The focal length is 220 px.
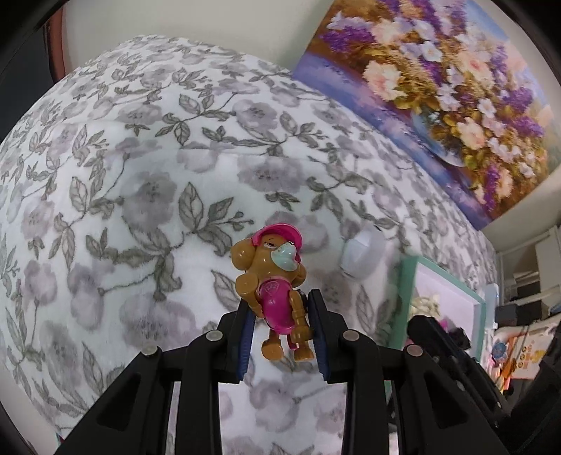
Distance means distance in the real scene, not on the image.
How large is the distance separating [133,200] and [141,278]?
80 millimetres

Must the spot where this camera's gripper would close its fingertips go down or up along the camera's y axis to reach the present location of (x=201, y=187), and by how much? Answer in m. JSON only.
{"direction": "up", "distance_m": 0.090}

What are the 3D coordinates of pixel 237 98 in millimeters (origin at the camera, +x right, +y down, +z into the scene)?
(-64, -214, 269)

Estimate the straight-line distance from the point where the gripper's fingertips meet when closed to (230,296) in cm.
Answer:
7.1

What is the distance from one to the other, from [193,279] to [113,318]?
0.09 metres

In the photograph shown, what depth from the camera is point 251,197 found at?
0.730 feet

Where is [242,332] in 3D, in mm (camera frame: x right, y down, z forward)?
(-16, 39, 85)

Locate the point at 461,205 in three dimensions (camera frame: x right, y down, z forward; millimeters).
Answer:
(441, -85, 378)

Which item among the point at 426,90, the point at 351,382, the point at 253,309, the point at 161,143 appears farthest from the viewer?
the point at 426,90

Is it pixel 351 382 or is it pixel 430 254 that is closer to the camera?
pixel 351 382

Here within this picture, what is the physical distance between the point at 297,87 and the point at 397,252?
1.089ft

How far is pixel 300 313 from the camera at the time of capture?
0.340ft

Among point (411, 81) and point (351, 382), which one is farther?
point (411, 81)

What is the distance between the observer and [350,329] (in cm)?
7.9

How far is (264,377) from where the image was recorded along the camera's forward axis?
168mm

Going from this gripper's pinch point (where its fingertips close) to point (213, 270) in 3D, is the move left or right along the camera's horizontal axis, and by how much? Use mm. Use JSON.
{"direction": "left", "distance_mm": 60}

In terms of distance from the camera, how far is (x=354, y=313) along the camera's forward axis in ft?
0.71

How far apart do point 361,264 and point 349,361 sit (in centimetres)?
18.4

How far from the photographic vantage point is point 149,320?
0.505 feet

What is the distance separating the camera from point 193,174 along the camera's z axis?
0.679 feet

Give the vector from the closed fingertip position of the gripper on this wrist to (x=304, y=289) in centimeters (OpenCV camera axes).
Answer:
(2.5, 1.3, 7.7)

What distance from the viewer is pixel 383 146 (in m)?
0.34

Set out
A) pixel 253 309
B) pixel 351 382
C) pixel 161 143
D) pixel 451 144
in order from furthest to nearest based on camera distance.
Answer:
1. pixel 451 144
2. pixel 161 143
3. pixel 253 309
4. pixel 351 382

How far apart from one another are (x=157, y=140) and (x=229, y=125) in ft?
0.31

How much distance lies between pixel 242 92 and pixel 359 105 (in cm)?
22.0

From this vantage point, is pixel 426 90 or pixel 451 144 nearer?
pixel 426 90

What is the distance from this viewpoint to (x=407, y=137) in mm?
337
